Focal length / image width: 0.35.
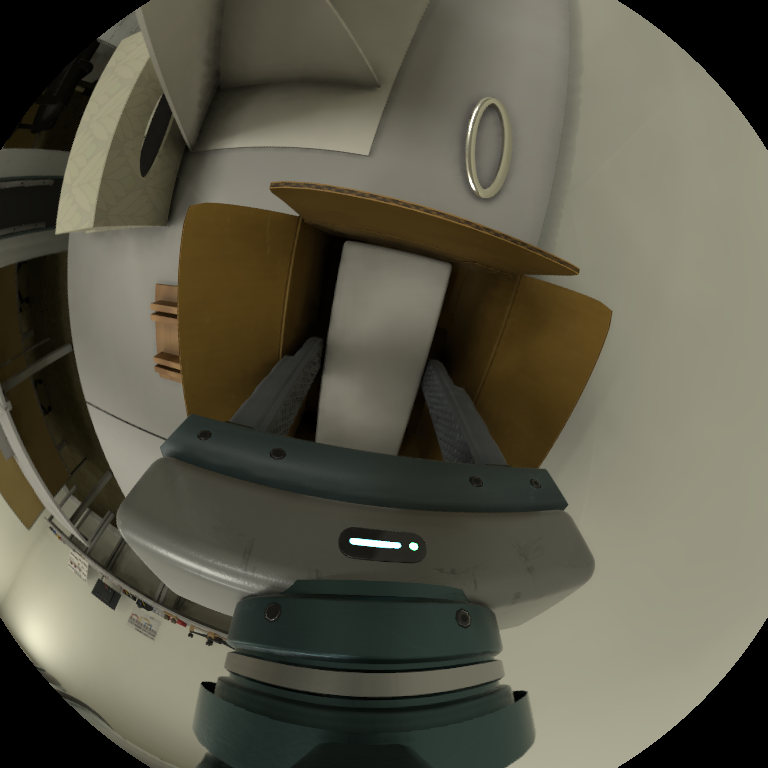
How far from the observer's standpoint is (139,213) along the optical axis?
5.45 inches

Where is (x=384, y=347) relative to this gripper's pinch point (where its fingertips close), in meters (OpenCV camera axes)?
(0.008, -0.010, -0.015)

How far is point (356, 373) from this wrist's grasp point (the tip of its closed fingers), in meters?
0.017

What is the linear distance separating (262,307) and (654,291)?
23.5 cm

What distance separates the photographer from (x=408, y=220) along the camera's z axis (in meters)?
0.087

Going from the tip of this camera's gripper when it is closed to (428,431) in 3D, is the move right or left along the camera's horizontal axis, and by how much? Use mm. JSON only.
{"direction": "right", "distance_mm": 50}

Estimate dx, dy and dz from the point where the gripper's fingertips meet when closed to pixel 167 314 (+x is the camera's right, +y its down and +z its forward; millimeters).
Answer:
(-228, -59, 15)

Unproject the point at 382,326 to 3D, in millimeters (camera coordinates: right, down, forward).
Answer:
(-1, -40, 185)

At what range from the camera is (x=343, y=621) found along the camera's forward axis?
0.029 m

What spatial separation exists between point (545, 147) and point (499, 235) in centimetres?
24.6

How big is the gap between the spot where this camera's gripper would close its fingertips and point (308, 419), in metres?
0.112

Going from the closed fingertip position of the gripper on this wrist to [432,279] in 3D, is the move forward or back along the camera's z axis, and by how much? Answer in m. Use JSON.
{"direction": "back", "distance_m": 0.036}

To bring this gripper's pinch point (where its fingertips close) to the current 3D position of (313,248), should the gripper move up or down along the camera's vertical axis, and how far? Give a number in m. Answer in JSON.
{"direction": "up", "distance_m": 0.075}

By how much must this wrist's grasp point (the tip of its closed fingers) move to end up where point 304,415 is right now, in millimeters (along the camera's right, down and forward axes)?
(-77, 50, 72)

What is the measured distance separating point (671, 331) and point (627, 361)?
0.126 feet

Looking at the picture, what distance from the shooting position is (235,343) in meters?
0.124

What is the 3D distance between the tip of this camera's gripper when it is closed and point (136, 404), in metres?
0.379

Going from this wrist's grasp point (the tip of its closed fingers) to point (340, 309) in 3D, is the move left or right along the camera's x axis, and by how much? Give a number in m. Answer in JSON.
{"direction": "left", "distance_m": 0.022}

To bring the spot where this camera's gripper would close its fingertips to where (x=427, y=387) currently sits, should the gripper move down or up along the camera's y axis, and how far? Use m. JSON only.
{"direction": "down", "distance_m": 0.019}

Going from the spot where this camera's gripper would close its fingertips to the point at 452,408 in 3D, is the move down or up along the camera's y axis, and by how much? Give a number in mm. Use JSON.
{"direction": "down", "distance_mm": 29}
